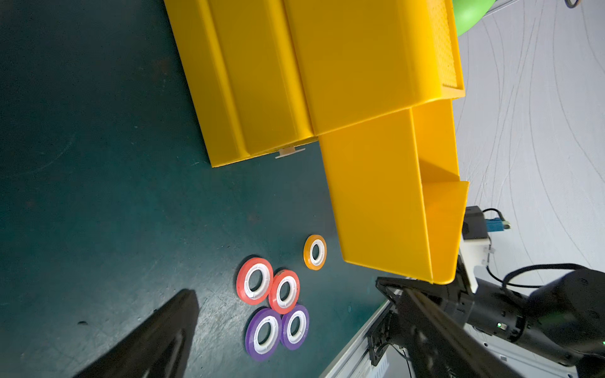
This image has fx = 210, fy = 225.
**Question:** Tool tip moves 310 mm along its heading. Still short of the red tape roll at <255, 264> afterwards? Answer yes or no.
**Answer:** No.

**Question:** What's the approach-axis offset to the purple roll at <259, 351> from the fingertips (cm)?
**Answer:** Estimated 8.3 cm.

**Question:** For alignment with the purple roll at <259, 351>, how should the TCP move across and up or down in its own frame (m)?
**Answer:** The in-plane displacement from the gripper axis to the purple roll at <259, 351> amounts to 0.049 m left and 0.202 m down.

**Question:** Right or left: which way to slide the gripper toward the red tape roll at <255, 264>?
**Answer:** Left, that's it.

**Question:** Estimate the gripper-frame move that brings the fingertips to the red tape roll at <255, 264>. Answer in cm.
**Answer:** Go 5.5 cm left, 11.6 cm down and 13.1 cm forward.

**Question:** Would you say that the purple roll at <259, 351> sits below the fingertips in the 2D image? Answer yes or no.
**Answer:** Yes.

